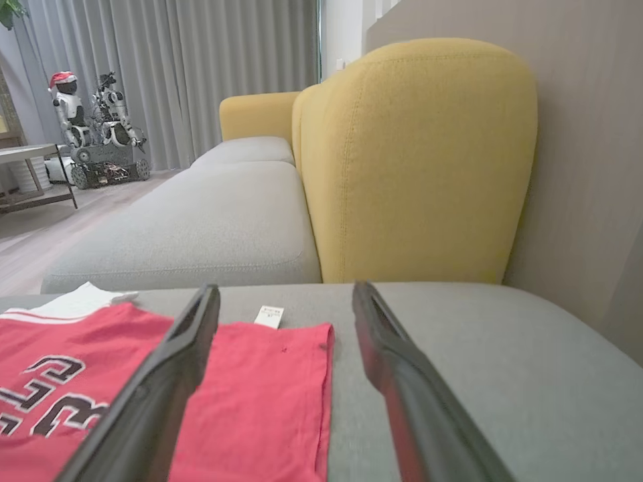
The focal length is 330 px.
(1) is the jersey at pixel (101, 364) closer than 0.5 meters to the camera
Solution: Yes
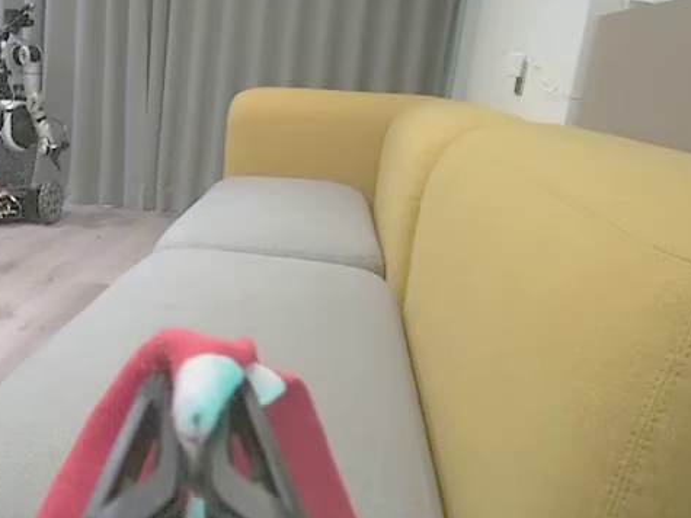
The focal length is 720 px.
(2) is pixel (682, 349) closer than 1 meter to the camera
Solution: Yes
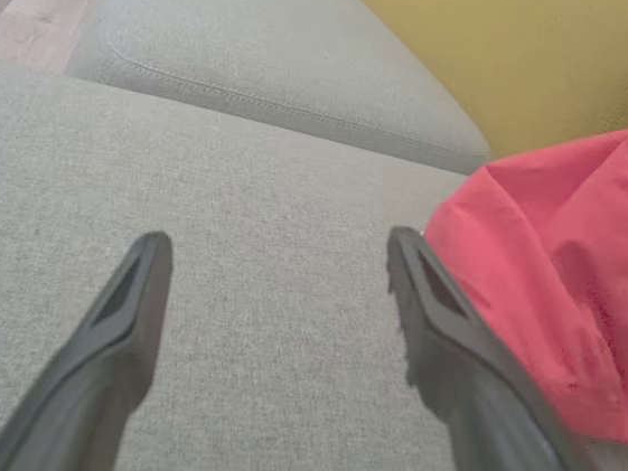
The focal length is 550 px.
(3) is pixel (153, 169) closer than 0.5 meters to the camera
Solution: Yes
